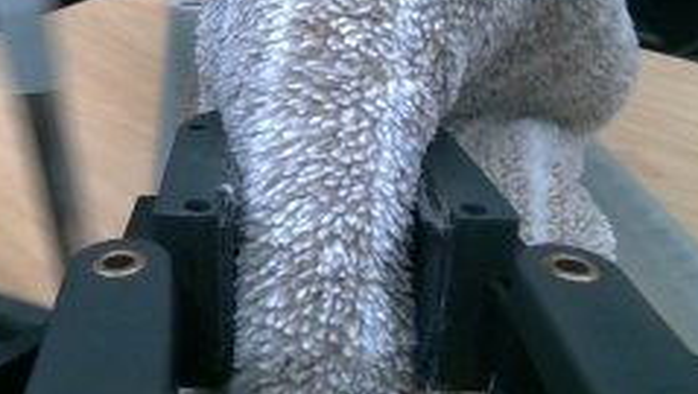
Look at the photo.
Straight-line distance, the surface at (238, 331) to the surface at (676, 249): 31.8 cm.
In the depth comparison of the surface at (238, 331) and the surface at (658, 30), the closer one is the surface at (238, 331).
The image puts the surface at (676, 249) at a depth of 34.6 cm.
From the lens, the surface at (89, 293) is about 6.3 cm away.
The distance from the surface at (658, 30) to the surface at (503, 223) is 173.9 cm.
